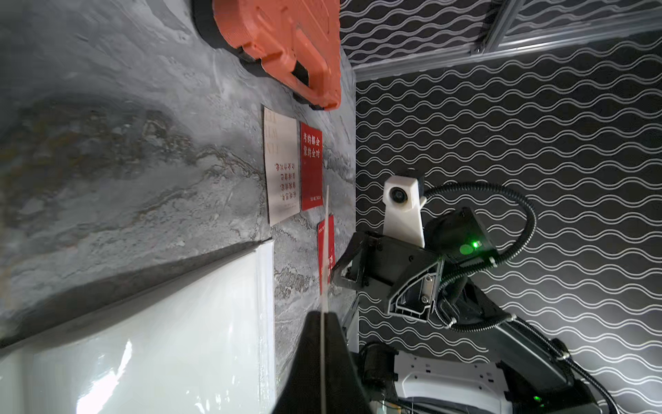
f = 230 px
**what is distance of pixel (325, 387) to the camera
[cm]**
Approximately 6.1cm.

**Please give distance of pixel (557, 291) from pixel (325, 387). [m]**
Approximately 0.881m.

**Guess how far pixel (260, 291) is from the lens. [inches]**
Approximately 10.8in.

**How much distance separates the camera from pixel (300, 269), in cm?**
Approximately 39.7cm.

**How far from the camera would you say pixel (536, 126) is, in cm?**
Approximately 65.9cm.

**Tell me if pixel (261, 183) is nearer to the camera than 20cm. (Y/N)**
N.

